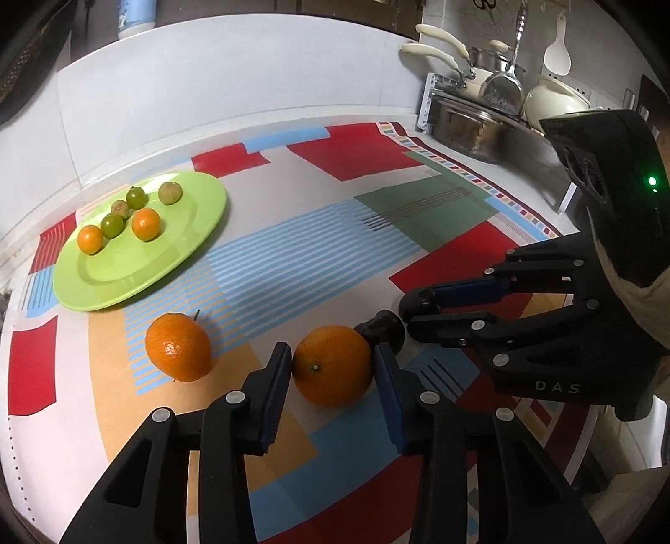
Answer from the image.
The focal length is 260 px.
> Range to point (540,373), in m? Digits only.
0.067
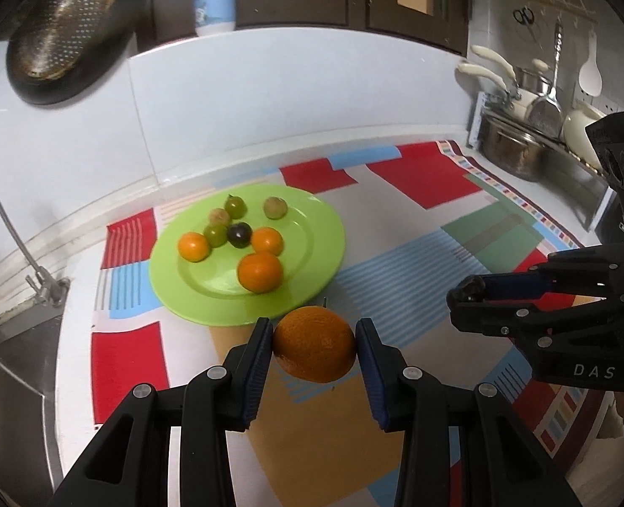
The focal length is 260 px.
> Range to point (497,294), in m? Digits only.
0.140
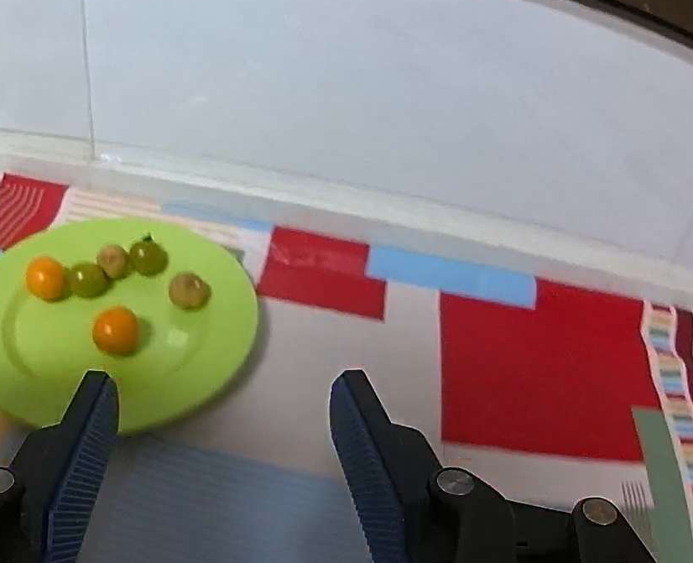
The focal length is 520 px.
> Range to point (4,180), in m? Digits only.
0.429
